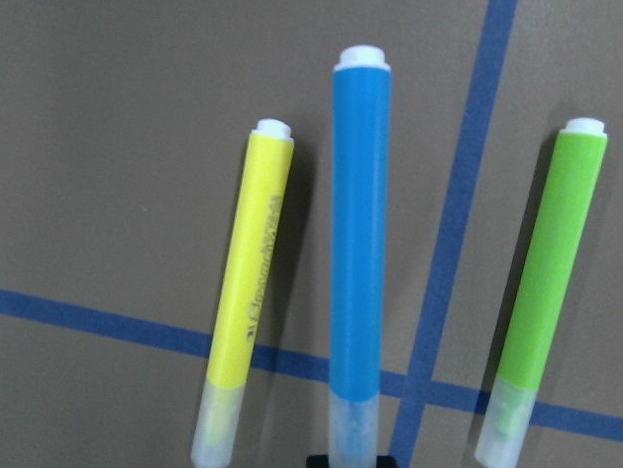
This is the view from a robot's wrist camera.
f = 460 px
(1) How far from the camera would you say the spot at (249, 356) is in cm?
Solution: approx. 17.1 cm
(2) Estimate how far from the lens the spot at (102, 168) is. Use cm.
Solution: approx. 17.2 cm
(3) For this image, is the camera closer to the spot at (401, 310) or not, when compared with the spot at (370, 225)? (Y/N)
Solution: N
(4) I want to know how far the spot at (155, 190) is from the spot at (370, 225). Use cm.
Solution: approx. 9.4 cm
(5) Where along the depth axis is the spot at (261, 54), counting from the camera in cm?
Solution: approx. 16.5 cm
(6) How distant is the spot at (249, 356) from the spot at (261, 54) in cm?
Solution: approx. 11.1 cm
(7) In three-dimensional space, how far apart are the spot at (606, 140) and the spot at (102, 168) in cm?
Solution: approx. 18.1 cm
